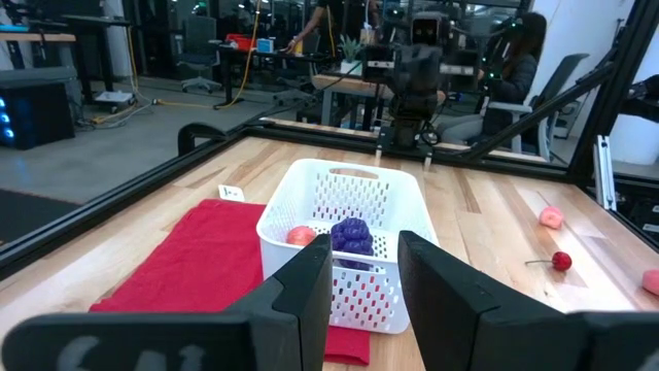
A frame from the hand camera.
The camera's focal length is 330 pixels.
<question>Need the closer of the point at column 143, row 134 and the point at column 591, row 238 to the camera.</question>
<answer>the point at column 591, row 238</answer>
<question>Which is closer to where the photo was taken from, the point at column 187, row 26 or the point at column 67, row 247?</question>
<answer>the point at column 67, row 247</answer>
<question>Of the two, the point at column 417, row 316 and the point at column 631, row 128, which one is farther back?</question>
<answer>the point at column 631, row 128</answer>
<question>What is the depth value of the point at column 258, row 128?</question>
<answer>83.5 centimetres</answer>
